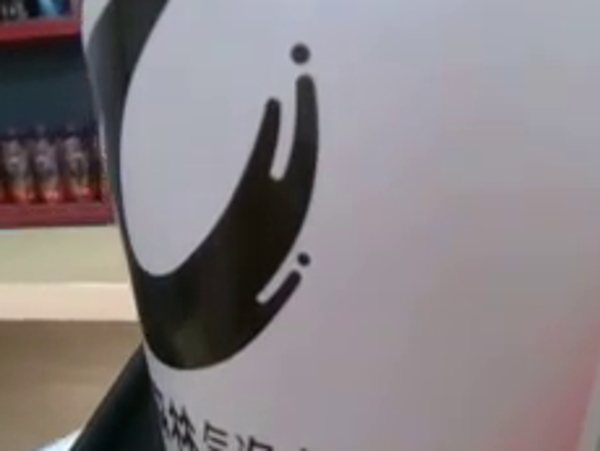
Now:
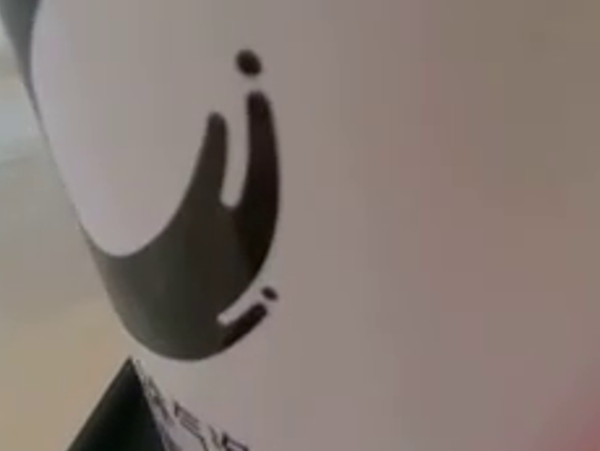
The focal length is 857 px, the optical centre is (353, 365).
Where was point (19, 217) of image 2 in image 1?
out of view
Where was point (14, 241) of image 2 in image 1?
out of view
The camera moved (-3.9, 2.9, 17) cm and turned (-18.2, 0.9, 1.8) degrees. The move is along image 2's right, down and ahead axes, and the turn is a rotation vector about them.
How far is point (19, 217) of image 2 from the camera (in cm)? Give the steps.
Same point in image 1: out of view, so can't triangulate
Depth ≈ 16.5 cm
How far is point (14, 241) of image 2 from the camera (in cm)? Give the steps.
Same point in image 1: out of view, so can't triangulate
Depth ≈ 16.6 cm
